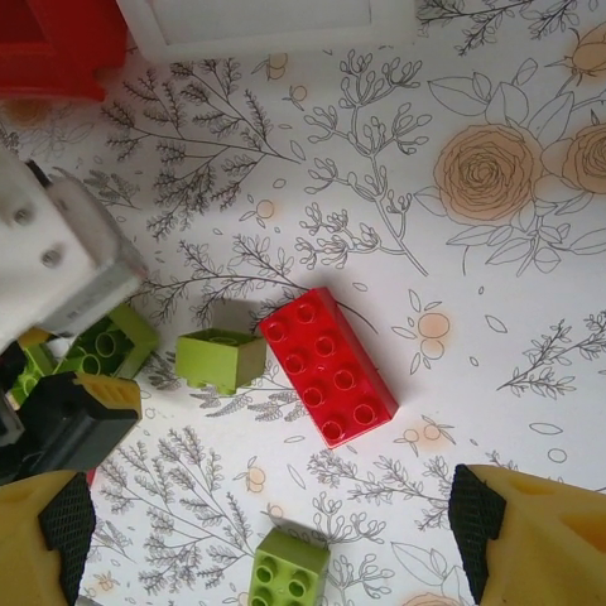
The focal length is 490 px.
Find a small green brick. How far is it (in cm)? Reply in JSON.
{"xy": [291, 567], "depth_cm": 22.4}
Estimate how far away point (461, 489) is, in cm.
8.9
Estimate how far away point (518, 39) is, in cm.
18.9
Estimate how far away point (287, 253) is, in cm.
23.4
